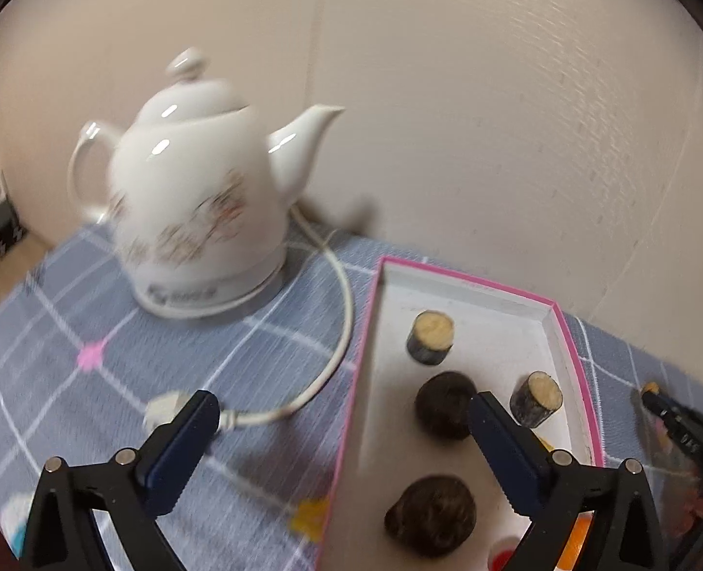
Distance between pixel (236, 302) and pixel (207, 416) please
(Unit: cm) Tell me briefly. The distance of pixel (236, 302) from pixel (207, 416) is about 13.7 cm.
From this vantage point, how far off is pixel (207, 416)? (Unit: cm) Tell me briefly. Relative to the camera, pixel (207, 416) sits at a depth of 8.9 cm.
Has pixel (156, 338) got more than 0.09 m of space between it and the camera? yes
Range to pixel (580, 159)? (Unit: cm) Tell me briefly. In this image, the depth of pixel (580, 159) is roughly 20.6 cm.
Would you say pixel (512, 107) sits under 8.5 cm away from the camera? no
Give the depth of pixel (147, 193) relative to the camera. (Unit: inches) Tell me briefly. From the lens, pixel (147, 193) is about 5.6 in away.
